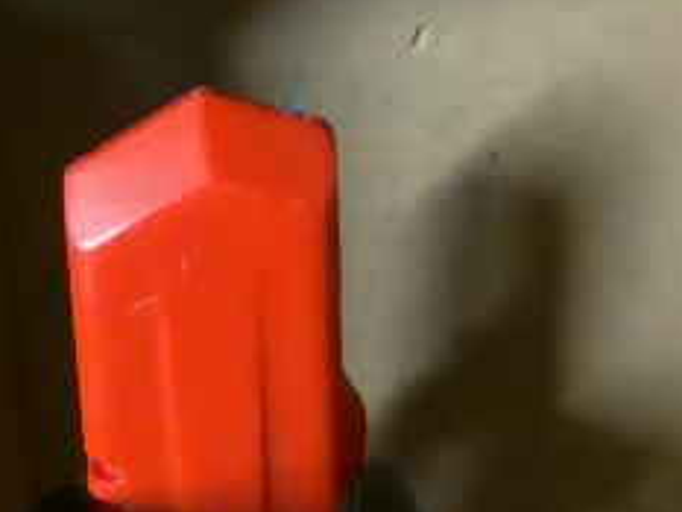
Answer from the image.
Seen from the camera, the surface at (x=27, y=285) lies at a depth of 148 mm.
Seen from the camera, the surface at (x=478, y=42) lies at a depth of 136 mm.
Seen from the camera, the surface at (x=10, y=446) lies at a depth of 150 mm.
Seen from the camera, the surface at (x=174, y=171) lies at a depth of 77 mm.
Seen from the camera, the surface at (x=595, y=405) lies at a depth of 145 mm.
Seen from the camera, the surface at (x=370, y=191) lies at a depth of 141 mm.
